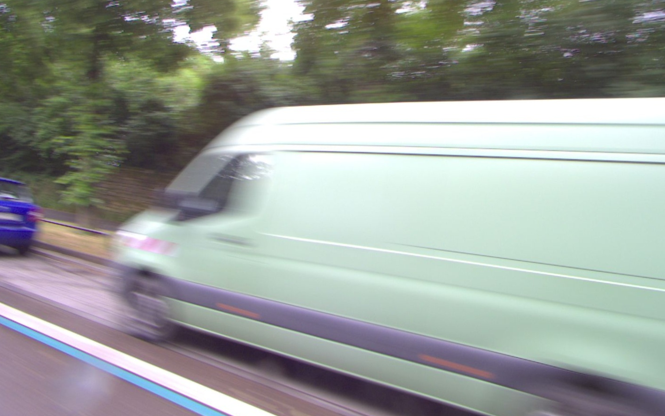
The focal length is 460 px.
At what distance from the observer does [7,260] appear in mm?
9095

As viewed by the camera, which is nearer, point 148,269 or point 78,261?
point 148,269

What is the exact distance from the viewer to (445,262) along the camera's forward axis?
338 centimetres

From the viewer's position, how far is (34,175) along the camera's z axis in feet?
79.9

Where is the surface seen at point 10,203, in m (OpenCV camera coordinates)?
(-6.17, -0.08, 9.23)

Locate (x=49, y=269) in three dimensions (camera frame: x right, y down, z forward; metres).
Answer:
(-5.16, 1.08, 8.69)

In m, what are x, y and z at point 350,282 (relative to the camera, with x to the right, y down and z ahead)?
(0.15, 0.58, 3.76)

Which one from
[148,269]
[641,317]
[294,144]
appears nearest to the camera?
[641,317]

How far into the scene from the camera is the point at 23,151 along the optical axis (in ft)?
81.1

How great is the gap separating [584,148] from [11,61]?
22577 millimetres

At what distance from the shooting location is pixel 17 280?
7.34 metres

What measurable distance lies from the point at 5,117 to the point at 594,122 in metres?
29.3

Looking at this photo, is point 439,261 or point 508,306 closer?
point 508,306

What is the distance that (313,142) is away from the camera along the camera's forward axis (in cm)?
425

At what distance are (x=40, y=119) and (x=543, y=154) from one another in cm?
2560

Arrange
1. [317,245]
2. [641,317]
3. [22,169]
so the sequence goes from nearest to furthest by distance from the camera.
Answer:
[641,317], [317,245], [22,169]

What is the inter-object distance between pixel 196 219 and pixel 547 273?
3.49 meters

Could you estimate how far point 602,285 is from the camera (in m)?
2.88

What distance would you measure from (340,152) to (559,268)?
199cm

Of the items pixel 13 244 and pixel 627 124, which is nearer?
pixel 627 124

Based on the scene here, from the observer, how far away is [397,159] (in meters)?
3.82

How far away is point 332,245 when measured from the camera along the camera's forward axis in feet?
12.9

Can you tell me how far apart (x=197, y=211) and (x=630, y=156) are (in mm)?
3909
